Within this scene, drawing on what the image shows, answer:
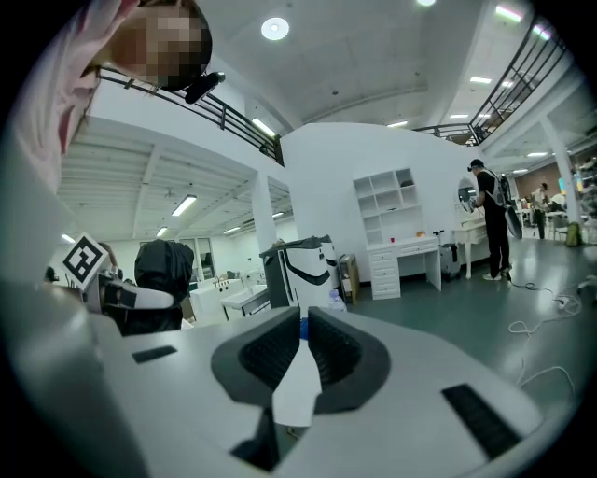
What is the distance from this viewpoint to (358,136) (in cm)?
230.3

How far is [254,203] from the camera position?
223.5 centimetres

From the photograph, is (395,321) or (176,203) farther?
(176,203)

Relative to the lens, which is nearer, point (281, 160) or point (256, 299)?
point (256, 299)

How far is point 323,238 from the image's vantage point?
2.151 m

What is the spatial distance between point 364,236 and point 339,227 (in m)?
0.539

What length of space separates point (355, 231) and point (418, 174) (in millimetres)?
1511

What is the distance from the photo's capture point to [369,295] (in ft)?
6.569

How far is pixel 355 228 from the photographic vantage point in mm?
2430

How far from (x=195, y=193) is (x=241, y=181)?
1.142 metres

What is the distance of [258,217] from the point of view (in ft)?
7.196

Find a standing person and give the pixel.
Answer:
(491, 219)

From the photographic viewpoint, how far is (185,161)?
67.55 inches

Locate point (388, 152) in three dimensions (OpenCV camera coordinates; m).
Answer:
(1.576, -1.536, 2.085)

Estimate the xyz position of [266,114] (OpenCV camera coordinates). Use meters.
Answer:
(-1.396, -4.942, 4.512)

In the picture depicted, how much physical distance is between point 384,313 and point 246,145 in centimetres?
323.4

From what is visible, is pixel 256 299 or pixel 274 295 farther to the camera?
pixel 256 299

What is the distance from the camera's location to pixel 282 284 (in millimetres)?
1476
